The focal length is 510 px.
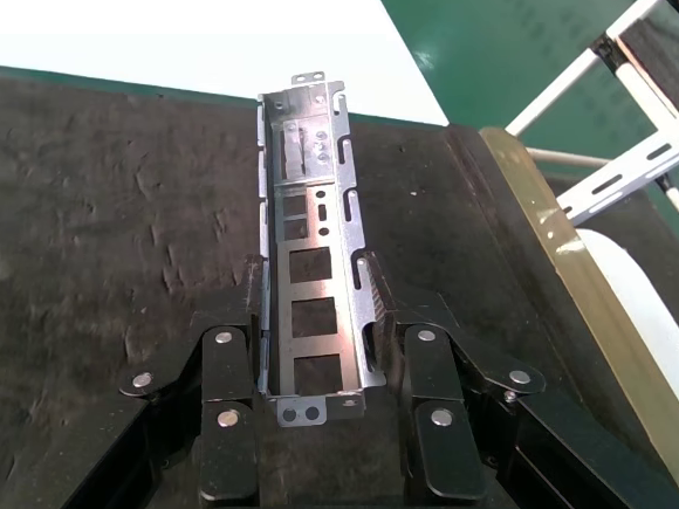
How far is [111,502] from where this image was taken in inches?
3.30

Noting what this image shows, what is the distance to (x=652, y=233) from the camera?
1.459 metres

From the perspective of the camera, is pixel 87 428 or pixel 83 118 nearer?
pixel 87 428

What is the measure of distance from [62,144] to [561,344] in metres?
0.265

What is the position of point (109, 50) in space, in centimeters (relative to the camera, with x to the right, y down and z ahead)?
(-13.6, -12.1, 29.1)

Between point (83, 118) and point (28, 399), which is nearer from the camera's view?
point (28, 399)

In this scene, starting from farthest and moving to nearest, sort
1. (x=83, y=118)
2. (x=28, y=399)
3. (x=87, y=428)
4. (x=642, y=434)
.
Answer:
(x=642, y=434), (x=83, y=118), (x=28, y=399), (x=87, y=428)

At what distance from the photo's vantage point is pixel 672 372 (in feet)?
1.339

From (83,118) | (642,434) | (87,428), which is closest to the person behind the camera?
(87,428)

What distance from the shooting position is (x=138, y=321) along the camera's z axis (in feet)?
0.566

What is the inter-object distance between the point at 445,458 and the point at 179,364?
0.058m

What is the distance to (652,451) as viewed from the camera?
274 millimetres

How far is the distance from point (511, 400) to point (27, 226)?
16.2 centimetres

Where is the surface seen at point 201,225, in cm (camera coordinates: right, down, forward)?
(-5.8, -1.2, 20.8)

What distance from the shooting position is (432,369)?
10.9 cm

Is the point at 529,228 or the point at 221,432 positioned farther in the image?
the point at 529,228

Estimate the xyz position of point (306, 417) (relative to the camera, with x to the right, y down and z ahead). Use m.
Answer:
(-0.009, 0.045, 0.139)

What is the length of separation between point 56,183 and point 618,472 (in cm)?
19.1

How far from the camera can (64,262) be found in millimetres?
169

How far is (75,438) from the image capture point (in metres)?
0.085

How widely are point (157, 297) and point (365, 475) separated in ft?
0.330

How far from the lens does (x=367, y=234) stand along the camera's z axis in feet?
0.840

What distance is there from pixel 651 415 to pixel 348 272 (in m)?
0.220
